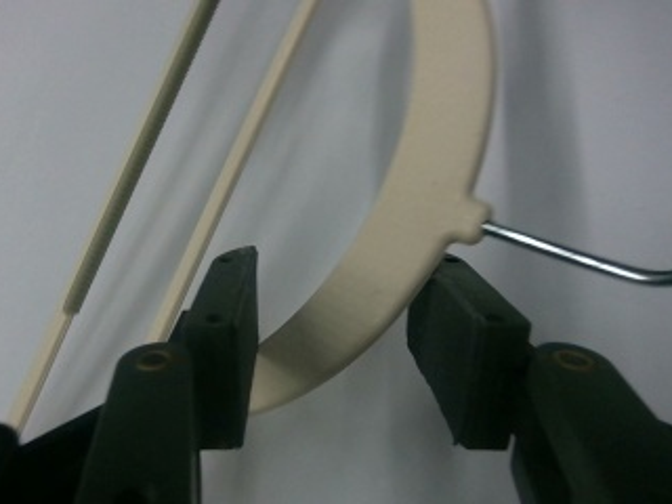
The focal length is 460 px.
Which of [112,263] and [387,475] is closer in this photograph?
[387,475]

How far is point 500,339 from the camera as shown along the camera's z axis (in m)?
0.071

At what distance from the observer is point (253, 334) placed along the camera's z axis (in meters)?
0.086

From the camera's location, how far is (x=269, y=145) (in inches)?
7.15

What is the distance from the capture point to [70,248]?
0.706 feet

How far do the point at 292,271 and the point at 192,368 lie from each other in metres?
0.087

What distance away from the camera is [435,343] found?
0.288 feet

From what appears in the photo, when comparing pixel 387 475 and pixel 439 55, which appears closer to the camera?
pixel 439 55

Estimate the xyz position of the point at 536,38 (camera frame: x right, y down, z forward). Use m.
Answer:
(0.062, -0.067, 0.147)

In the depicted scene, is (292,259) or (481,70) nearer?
(481,70)

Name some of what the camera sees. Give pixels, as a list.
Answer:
- metal hook [591,257]

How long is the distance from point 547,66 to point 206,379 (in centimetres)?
13.4

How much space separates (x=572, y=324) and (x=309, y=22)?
0.505 ft

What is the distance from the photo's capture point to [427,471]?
11.7 cm

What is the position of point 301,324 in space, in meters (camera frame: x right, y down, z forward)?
(-0.008, 0.016, 0.097)

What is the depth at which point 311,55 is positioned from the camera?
0.622 ft

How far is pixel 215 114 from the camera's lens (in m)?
0.204

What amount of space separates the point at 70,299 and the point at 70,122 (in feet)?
0.404
